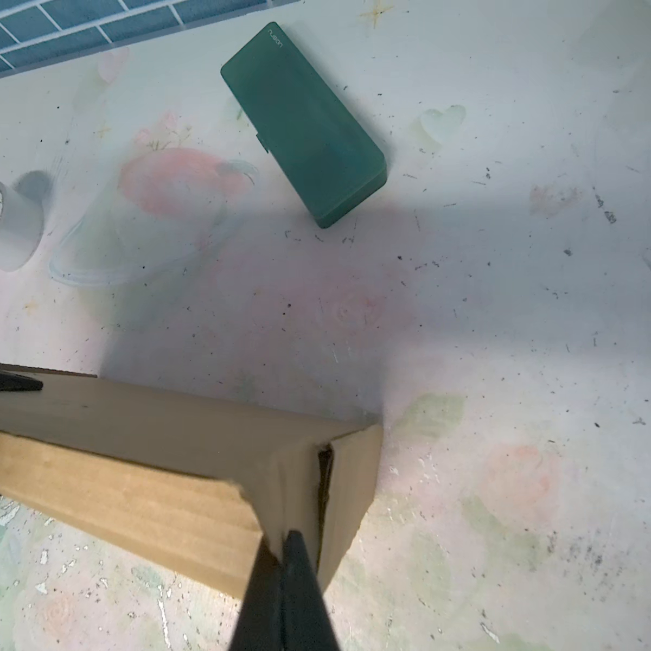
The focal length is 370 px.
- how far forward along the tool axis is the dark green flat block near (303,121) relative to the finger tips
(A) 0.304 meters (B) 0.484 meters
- A
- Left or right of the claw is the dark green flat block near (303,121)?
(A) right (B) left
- A
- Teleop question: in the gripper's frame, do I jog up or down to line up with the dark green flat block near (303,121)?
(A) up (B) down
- A
